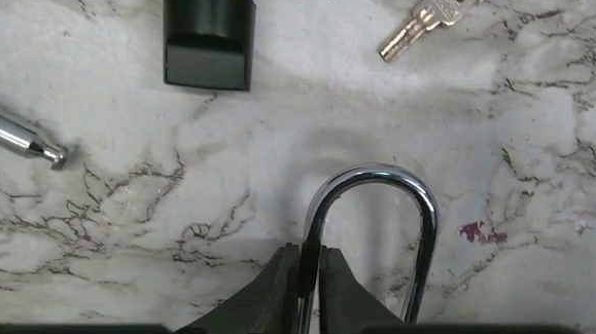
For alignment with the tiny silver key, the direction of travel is right.
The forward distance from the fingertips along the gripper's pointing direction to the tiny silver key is 65 mm.
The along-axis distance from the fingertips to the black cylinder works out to 26 mm.
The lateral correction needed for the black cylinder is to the left.
